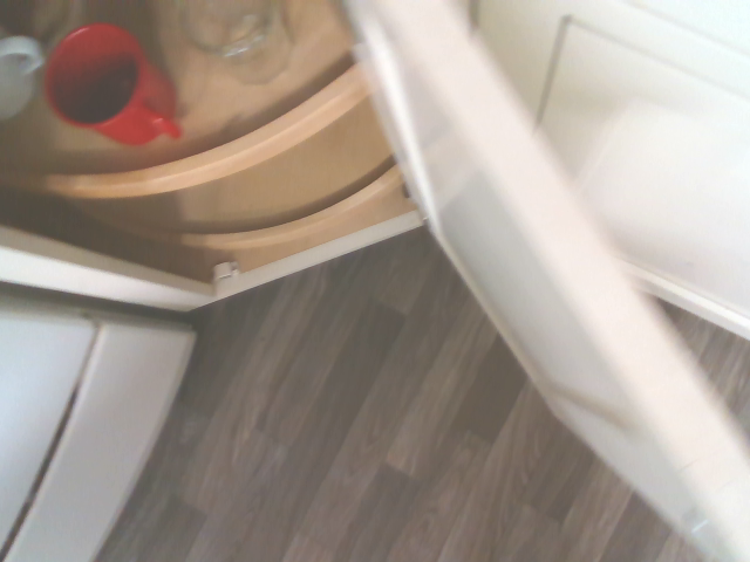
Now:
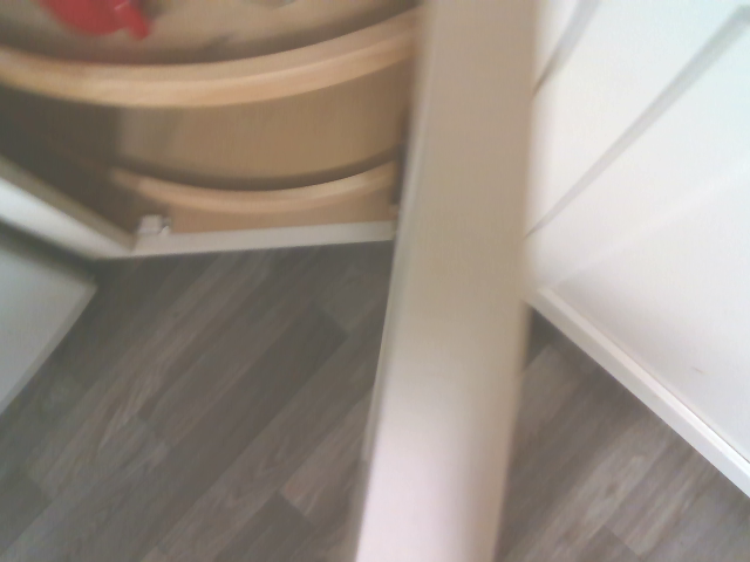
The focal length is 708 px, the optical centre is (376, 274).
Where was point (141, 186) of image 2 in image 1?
[207, 243]
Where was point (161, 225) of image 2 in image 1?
[231, 269]
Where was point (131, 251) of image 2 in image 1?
[214, 296]
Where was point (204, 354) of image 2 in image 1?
[294, 364]
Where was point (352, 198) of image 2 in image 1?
[375, 203]
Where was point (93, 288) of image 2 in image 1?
[193, 335]
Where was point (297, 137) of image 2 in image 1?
[316, 167]
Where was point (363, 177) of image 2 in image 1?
[379, 182]
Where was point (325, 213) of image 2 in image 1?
[357, 222]
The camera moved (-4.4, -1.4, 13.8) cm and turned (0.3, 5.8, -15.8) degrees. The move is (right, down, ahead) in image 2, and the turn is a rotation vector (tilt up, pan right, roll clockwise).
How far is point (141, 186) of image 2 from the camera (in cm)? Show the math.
Match in image 1: (207, 243)
Lens distortion: small
With the camera's turn undone = (207, 243) rotated by (-0.3, -5.8, 15.8) degrees = (145, 190)
Shift in x = 145 − 141 = 4 px, too small to triangulate
Estimated depth ≈ 76.6 cm
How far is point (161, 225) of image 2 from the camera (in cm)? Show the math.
Match in image 1: (231, 269)
Lens distortion: small
With the camera's turn undone = (231, 269) rotated by (-0.3, -5.8, 15.8) degrees = (162, 222)
Shift in y = 222 − 225 = -3 px, too small to triangulate
Estimated depth ≈ 81.5 cm
